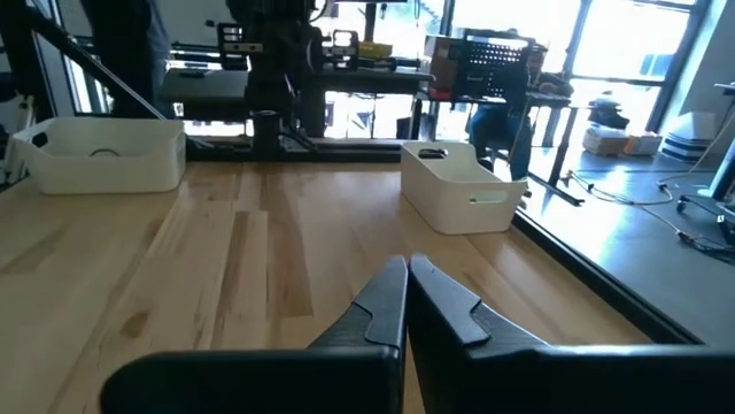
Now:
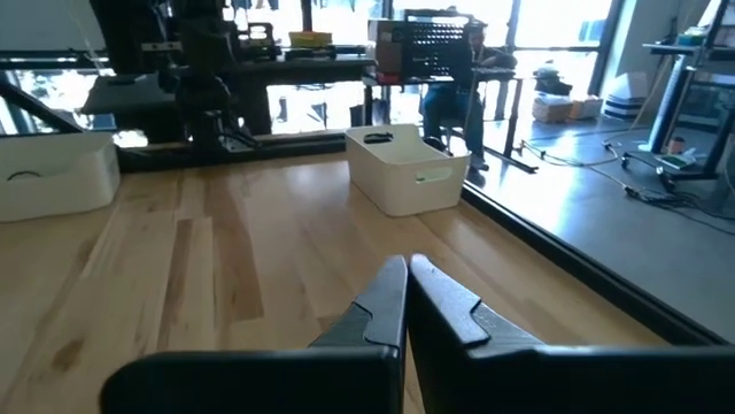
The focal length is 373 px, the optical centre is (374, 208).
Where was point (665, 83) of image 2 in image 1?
[733, 127]
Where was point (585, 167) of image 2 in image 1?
[635, 206]
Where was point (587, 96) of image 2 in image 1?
[645, 131]
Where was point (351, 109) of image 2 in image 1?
[399, 121]
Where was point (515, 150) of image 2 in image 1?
[561, 179]
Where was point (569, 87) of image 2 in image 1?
[625, 121]
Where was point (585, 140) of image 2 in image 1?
[637, 178]
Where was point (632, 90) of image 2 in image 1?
[696, 130]
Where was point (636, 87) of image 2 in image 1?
[702, 128]
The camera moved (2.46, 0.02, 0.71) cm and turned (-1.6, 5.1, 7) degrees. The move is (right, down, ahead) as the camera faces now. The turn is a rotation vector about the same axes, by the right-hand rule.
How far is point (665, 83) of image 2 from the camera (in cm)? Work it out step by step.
In image 1: (733, 127)
Lens distortion: small
Corrected for the turn = (733, 127) rotated by (1.6, -5.1, -7) degrees = (664, 84)
Shift in x = 664 − 665 = -1 px, too small to triangulate
Estimated depth ≈ 437.1 cm
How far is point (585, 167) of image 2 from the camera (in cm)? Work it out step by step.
In image 1: (635, 206)
Lens distortion: small
Corrected for the turn = (635, 206) rotated by (1.6, -5.1, -7) degrees = (586, 168)
Shift in x = 586 − 585 = 1 px, too small to triangulate
Estimated depth ≈ 327.3 cm
